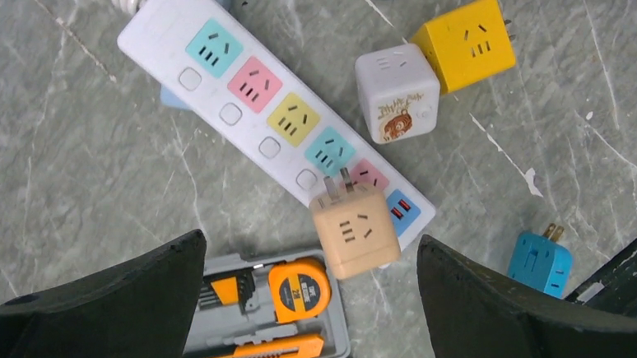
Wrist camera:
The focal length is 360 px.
1. If the long white power strip and the white cube seen at 395,76 were packed into a tray keeping their left-to-right order from the photo, which end would the white cube seen at 395,76 go in, left or right?
Right.
2. After mirroring the image top-to-bottom, is the long white power strip on the left or right side?
Left.
3. If the yellow cube seen at 463,43 is dragged toward the tan plug, which side of the yellow cube seen at 463,43 leads, left or right?
Left.
4. After a quarter turn counterclockwise, is the yellow cube seen at 463,43 below or above the tan plug?
Above.
5. Which direction, right or left, do you sweep the white cube seen at 395,76 to get it closer to the gripper, as the camera sees it?
Left.
